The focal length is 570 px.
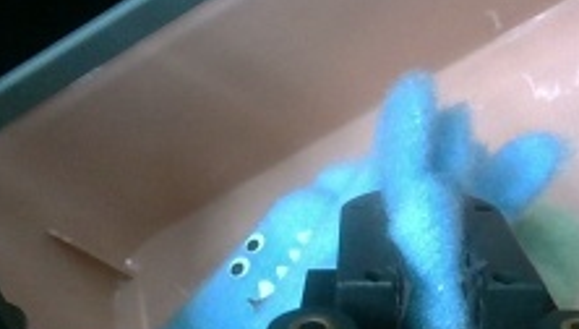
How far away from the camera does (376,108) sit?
0.223 m

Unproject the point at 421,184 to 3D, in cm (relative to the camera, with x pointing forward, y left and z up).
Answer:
(8.4, -2.0, -0.3)

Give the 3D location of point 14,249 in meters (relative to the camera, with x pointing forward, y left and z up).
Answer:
(0.202, 0.092, -0.029)

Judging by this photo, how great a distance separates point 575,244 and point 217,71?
128 millimetres

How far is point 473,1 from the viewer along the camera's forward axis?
20.2cm

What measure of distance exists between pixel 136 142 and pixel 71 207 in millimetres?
35

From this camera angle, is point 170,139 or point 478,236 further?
point 170,139

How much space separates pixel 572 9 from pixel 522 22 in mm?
19

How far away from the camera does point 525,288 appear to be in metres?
0.069

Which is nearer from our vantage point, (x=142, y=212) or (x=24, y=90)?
(x=24, y=90)

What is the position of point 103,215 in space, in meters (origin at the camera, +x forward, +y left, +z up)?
(0.221, 0.069, -0.020)

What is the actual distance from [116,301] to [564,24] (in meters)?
0.204

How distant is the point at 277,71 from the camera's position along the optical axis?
20.1cm

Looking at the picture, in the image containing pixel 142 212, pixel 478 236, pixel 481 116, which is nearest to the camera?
pixel 478 236

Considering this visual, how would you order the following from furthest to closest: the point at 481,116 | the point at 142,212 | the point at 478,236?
the point at 142,212
the point at 481,116
the point at 478,236

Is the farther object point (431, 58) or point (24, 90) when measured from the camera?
point (431, 58)

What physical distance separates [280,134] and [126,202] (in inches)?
2.48

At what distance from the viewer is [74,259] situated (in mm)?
221

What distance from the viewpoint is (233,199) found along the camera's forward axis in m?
0.232

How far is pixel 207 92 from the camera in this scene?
0.652ft

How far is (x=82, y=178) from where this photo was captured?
0.208m

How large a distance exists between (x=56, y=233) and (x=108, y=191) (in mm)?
24

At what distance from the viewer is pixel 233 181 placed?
230mm
